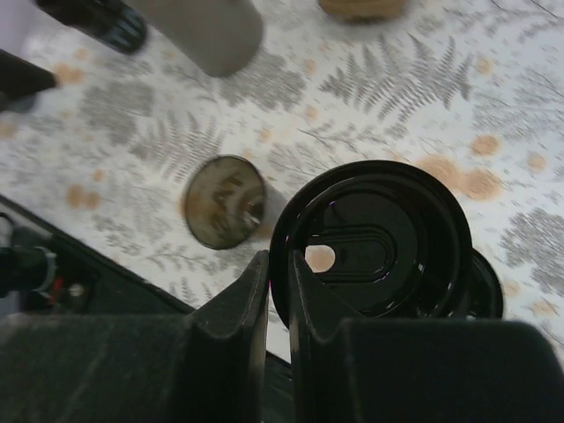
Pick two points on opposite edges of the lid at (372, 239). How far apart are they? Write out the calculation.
Actual size ≈ 8.4 cm
Opposite edges: (271, 245), (470, 235)
Apparent size = √((470 − 271)² + (245 − 235)²) = 199 px
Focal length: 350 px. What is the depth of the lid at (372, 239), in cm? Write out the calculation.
Depth = focal length × actual size / apparent size = 350 × 8.4 / 199 = 14.8 cm
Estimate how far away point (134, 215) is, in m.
0.478
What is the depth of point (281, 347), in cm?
37.8
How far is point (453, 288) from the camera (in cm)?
15.3
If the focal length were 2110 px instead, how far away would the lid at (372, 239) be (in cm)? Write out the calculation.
Depth = focal length × actual size / apparent size = 2110 × 8.4 / 199 = 89.1 cm
